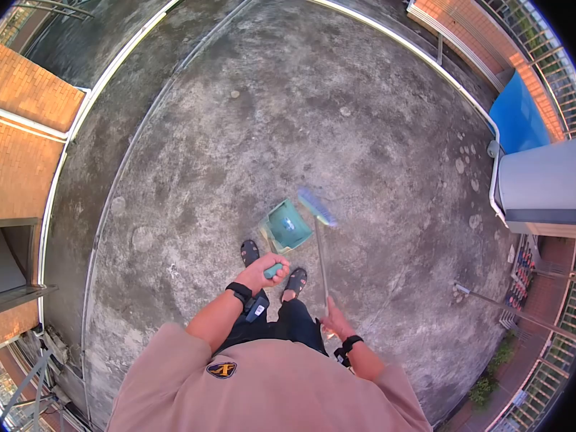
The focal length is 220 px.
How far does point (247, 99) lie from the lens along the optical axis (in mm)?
1206

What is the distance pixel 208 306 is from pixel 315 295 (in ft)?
3.13

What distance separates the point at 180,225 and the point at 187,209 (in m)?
0.11

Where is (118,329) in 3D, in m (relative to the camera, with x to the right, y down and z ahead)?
(-1.255, 0.855, 1.125)

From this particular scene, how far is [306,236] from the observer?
1237 millimetres

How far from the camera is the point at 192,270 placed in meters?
1.20

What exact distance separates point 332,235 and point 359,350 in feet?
2.73

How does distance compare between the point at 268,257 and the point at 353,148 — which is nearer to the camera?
the point at 268,257

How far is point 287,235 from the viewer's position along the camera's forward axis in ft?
3.99

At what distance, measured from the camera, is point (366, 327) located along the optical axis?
125.4 cm

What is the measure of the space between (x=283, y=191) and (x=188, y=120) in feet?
2.42

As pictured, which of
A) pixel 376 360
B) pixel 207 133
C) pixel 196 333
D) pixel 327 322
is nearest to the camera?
pixel 196 333

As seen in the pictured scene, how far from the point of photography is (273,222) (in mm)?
1206

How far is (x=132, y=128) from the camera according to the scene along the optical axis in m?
1.22

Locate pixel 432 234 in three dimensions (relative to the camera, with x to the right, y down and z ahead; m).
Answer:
(0.991, 0.122, 1.273)

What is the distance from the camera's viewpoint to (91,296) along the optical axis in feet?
3.59

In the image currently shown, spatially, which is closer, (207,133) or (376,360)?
(376,360)

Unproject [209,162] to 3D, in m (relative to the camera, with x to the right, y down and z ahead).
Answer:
(-0.451, -0.314, 1.201)

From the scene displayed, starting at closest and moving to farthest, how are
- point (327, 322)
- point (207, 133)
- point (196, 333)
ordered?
point (196, 333)
point (327, 322)
point (207, 133)

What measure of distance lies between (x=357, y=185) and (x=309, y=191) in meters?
0.30

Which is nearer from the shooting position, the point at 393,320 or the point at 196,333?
the point at 196,333

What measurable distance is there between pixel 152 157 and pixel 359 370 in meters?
1.47

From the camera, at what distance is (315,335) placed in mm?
612
